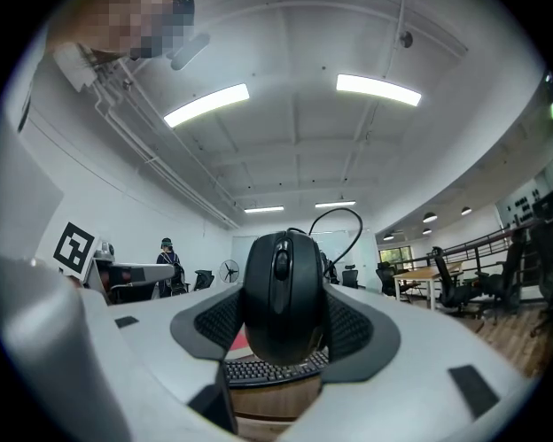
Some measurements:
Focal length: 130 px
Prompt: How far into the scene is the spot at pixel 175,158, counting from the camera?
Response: Roughly 2.72 m

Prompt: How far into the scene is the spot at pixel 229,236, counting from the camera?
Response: Roughly 5.23 m

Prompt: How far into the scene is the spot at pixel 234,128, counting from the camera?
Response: Roughly 2.45 m

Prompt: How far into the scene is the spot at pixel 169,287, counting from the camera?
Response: Roughly 1.64 m

